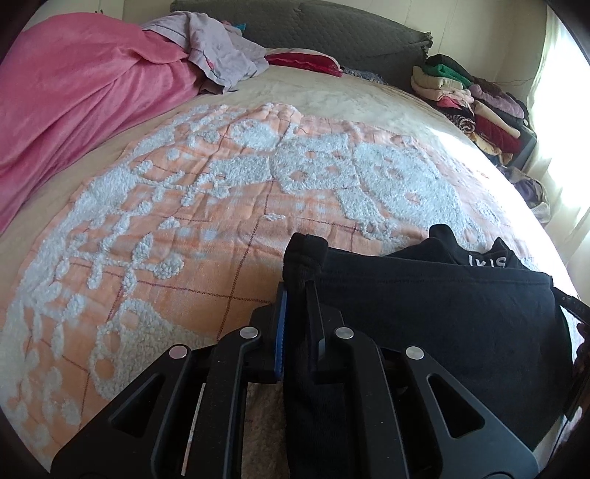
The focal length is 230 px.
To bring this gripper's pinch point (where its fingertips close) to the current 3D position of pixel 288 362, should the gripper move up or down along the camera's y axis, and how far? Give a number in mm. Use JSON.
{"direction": "down", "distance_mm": 23}

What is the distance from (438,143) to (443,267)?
54.6cm

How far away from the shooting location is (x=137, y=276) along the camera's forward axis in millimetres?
127

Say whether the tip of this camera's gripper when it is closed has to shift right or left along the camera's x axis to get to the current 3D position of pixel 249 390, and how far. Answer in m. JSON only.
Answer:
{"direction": "left", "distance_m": 0.023}

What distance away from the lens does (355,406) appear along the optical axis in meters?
0.044

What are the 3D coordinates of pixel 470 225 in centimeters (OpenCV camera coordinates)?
(24.4, -1.3, 24.6)

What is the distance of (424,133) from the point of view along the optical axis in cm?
52.1

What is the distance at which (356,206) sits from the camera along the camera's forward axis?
0.216 metres

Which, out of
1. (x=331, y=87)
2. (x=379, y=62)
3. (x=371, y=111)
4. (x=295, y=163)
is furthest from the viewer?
(x=379, y=62)

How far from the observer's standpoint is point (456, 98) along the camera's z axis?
0.996 meters

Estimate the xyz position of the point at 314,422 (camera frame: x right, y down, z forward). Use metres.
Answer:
(0.009, 0.081, 0.073)

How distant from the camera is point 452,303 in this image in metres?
0.116

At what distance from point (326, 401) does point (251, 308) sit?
7.1cm

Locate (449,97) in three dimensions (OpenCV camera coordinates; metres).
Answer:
(1.002, -0.892, 1.011)

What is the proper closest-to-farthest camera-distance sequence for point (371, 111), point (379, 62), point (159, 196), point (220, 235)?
point (220, 235), point (159, 196), point (371, 111), point (379, 62)

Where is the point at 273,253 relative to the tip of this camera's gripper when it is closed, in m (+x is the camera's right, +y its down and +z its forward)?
(-0.015, -0.022, 0.030)

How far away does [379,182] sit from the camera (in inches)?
10.23

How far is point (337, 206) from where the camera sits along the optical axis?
0.211m

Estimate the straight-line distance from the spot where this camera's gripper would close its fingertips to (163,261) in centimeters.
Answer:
9.3

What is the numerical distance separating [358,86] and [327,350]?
1.109 metres

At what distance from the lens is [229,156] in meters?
0.247

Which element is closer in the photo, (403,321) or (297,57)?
(403,321)

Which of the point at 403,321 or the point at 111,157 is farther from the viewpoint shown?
the point at 111,157

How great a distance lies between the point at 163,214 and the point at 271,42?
176.0cm

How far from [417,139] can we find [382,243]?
0.383 m

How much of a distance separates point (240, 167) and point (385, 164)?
201 mm
